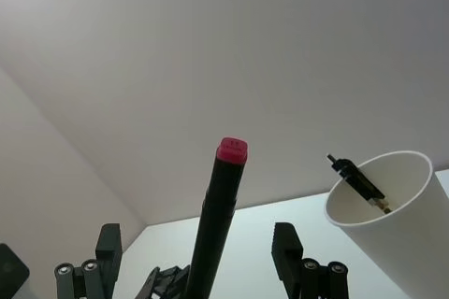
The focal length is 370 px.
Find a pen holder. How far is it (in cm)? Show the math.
Position in the image: (418, 244)
Edge pixels: (380, 268), (447, 197)
Size in the image = sqrt((447 - 380)^2 + (268 - 197)^2) = 98 px
Actual size: about 7.3 cm
Depth = focal length * actual size / size in the image = 370 * 7.3 / 98 = 27.6 cm
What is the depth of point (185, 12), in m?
0.510
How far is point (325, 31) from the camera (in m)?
0.411
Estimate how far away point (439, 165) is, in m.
0.433
